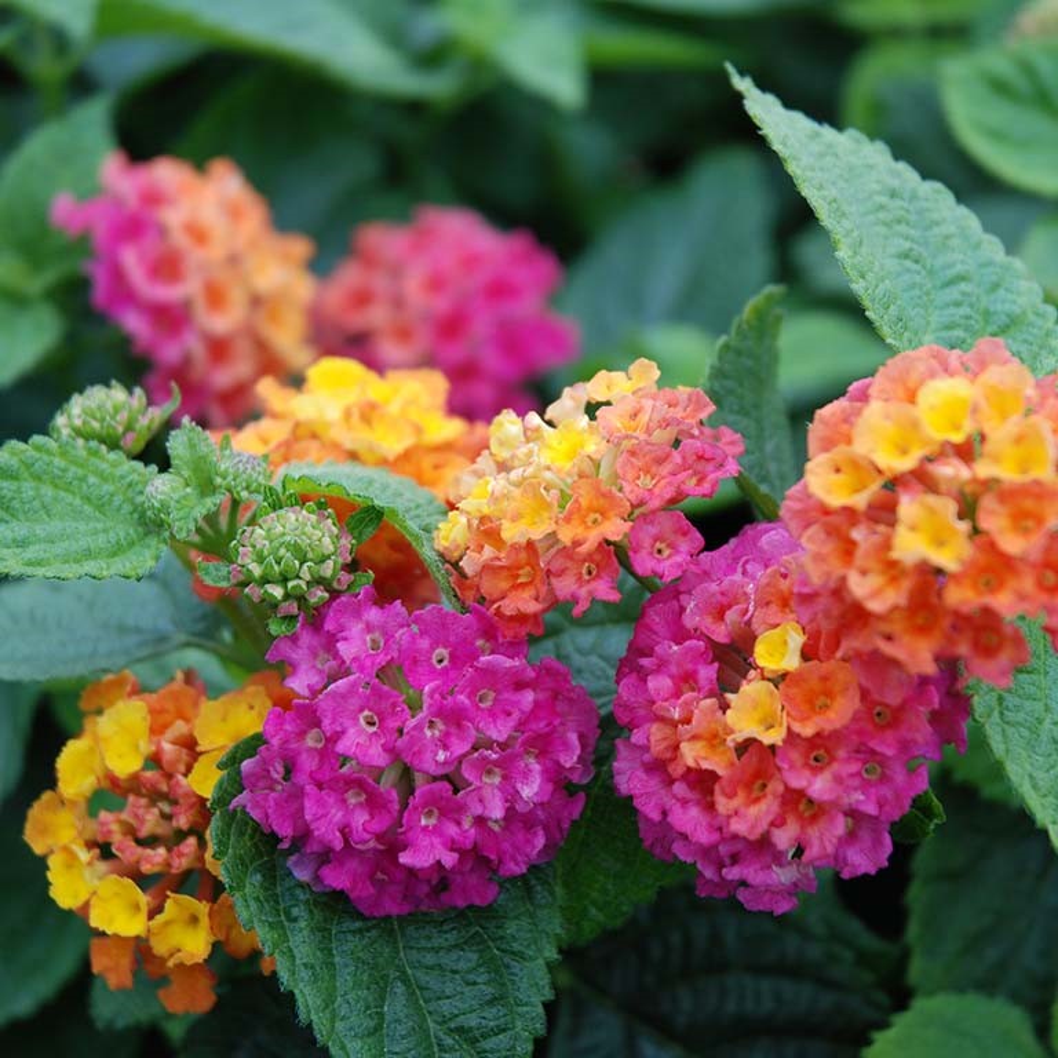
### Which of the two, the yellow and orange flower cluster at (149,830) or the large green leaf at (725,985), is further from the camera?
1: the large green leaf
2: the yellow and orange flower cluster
1

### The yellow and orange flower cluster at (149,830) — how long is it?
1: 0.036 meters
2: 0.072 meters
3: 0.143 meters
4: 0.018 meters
1

